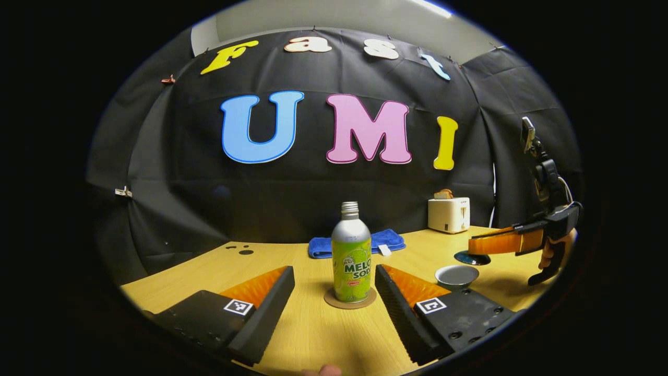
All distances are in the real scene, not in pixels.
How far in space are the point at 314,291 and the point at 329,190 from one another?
0.369 metres

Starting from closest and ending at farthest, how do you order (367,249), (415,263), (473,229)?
(367,249)
(415,263)
(473,229)

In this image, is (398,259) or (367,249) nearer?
(367,249)

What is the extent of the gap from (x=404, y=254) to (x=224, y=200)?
0.620 metres

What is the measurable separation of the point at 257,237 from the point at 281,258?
181 mm

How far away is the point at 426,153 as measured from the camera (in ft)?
1.948

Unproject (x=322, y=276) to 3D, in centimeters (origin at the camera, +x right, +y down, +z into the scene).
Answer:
(-2.3, 20.7, 31.4)

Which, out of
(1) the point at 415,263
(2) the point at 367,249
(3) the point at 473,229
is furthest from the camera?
(3) the point at 473,229

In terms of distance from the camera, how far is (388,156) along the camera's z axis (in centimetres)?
55.9

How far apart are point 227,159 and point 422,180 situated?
746 millimetres

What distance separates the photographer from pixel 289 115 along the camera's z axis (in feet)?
1.679

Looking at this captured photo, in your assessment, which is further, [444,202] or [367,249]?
[444,202]

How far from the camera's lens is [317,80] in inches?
20.38

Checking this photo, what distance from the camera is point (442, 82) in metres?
0.613

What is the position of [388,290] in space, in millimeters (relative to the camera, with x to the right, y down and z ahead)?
(41, 84, 100)

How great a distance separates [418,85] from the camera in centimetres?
57.9

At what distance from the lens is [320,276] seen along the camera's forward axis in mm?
314

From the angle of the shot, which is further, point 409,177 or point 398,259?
point 409,177

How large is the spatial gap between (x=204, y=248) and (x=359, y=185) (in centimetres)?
68.1

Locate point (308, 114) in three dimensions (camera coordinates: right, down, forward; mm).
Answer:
(-90, -308, 524)

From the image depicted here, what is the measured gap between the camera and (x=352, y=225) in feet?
0.756

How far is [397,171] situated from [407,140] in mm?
149

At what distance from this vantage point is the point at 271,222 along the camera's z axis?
0.540 m
